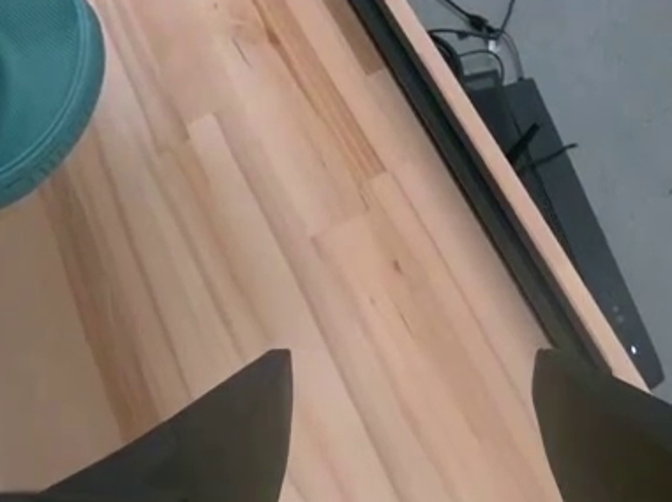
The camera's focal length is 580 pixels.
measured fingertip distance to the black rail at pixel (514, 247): 29.0cm
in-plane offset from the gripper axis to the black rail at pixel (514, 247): right by 8.8cm / down by 6.4cm
